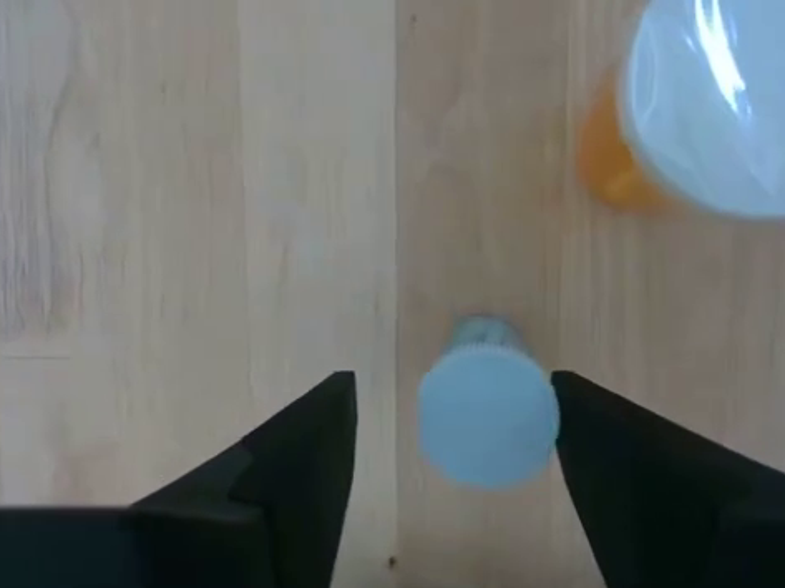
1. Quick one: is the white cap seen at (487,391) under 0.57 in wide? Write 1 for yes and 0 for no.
0
